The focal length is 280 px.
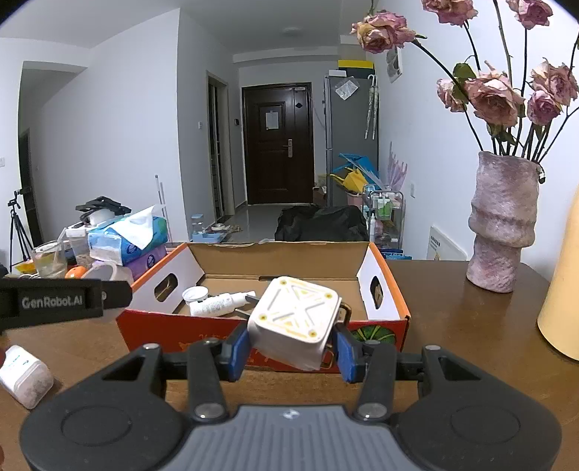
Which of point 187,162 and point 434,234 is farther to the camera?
point 187,162

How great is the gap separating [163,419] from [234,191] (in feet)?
14.22

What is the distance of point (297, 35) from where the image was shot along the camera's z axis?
10.743 feet

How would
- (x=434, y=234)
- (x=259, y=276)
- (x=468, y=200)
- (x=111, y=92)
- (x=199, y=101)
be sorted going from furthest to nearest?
1. (x=199, y=101)
2. (x=111, y=92)
3. (x=434, y=234)
4. (x=468, y=200)
5. (x=259, y=276)

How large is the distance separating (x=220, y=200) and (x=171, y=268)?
352.2cm

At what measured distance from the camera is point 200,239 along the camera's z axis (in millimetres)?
2794

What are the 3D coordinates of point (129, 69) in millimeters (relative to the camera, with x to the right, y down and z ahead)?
(-1714, -1850, 2244)

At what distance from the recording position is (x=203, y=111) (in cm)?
304.1

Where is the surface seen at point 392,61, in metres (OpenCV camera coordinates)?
(0.794, -1.391, 1.759)

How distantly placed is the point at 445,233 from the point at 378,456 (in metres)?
1.36

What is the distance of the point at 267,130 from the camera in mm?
4461

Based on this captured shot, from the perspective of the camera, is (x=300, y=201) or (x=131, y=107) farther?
(x=300, y=201)

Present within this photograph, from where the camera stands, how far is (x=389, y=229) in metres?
1.90

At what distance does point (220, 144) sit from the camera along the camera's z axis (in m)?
3.86

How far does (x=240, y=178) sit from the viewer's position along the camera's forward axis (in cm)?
459.2

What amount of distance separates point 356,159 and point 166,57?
2218 mm

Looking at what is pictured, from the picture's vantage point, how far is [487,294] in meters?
0.39

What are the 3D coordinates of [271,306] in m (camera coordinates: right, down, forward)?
(-0.009, 0.034, 0.132)

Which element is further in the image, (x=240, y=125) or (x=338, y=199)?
(x=240, y=125)

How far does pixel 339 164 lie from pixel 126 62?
265.7 centimetres

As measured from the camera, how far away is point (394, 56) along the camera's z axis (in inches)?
66.51

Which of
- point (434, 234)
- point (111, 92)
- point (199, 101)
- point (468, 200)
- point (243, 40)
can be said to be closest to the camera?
point (468, 200)

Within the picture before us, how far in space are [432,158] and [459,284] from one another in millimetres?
1130
